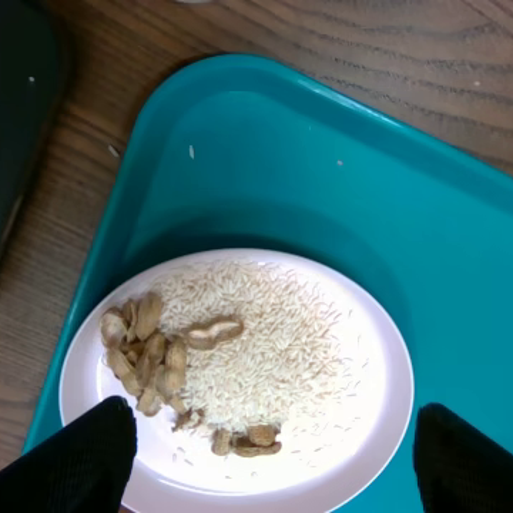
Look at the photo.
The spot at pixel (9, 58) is 0 inches above the table.
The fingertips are 6 inches off the table.
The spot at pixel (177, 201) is 0 inches above the table.
